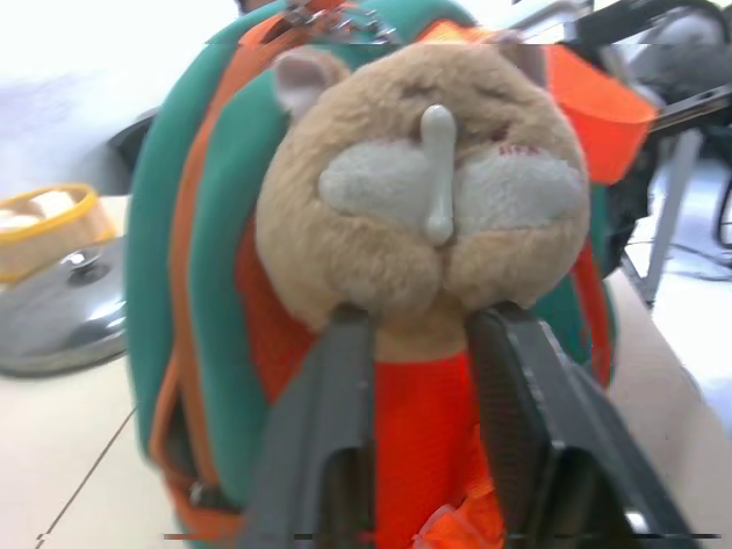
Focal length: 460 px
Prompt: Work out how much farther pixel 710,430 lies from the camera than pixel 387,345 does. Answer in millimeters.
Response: The additional distance from the camera to pixel 710,430, beyond pixel 387,345, is 208 mm.

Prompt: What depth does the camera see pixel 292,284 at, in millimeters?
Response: Pixel 292,284 has a depth from the camera of 95 mm.

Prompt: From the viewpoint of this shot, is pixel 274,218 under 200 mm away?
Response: Yes.

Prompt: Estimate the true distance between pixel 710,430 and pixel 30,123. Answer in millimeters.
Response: The distance from pixel 710,430 to pixel 30,123 is 963 mm.

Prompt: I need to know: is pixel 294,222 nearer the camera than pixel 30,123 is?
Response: Yes.

